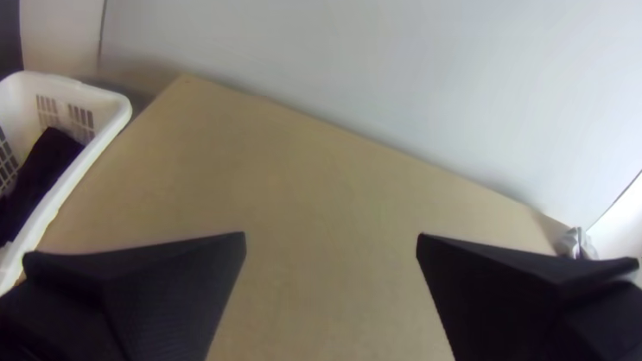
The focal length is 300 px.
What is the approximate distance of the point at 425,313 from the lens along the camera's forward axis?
35.3 cm

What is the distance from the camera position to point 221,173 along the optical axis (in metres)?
0.401

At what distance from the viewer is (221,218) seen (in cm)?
35.3

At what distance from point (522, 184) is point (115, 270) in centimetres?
97.1

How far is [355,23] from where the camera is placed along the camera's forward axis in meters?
0.543

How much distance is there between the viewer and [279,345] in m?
0.270

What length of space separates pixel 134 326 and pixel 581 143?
1.017 m

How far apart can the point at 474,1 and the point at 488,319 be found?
2.080 feet

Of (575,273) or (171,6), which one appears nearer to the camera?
(575,273)

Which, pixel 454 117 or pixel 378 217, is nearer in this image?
pixel 378 217

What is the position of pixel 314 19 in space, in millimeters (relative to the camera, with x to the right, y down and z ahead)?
(-14, -327, 545)

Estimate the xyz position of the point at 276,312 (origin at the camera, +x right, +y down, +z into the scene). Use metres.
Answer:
(-0.048, 0.141, 0.295)

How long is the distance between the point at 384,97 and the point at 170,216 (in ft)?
1.680

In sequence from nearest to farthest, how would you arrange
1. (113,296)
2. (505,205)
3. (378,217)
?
(113,296) < (378,217) < (505,205)

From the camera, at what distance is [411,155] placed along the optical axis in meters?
0.741

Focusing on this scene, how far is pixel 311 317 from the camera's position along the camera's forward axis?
305mm

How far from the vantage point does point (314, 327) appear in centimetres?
29.7

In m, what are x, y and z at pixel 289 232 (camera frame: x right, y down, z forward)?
(-0.040, 0.067, 0.375)

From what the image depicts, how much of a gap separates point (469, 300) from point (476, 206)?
23.02 inches

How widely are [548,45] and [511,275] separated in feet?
2.394

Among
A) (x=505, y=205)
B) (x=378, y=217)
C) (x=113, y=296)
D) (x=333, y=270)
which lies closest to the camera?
(x=113, y=296)

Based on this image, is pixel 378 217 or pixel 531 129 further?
pixel 531 129

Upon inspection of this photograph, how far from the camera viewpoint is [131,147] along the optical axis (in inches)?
14.41
